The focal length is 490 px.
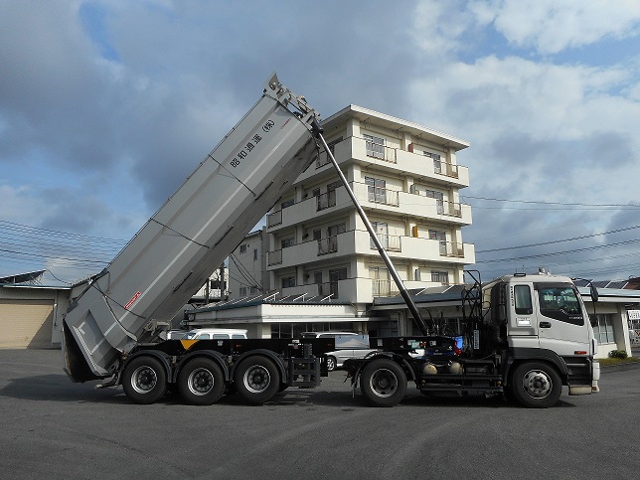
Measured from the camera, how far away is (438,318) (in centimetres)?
1303

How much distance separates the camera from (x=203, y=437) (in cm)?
778

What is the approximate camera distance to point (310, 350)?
37.2ft

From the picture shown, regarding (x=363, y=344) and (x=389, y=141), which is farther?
(x=389, y=141)

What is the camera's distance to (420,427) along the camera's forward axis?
27.6 ft

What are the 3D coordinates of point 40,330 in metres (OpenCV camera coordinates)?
(-23.07, 7.46, 40.22)

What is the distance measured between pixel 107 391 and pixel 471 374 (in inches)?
375

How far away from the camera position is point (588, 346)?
10.3 metres

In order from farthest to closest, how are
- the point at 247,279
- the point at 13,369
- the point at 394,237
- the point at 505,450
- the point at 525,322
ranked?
the point at 247,279
the point at 394,237
the point at 13,369
the point at 525,322
the point at 505,450

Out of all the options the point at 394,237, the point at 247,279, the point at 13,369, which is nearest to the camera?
the point at 13,369

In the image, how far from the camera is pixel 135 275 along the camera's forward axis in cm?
1099

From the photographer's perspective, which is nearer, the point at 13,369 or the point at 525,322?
the point at 525,322

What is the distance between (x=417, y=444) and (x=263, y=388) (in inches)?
183

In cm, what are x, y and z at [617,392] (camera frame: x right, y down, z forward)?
(816, 417, 1337)

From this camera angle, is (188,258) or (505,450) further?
(188,258)

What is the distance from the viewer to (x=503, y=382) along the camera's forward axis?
10.4 m

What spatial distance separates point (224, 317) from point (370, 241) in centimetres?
926

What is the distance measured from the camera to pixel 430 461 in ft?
20.9

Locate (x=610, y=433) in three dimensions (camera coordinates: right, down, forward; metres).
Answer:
(4.72, 3.15, 7.93)

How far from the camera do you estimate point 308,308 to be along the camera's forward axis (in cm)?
2580

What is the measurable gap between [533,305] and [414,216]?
68.7 ft

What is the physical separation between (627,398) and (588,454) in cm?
664

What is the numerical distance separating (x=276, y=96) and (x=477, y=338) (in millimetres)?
7311
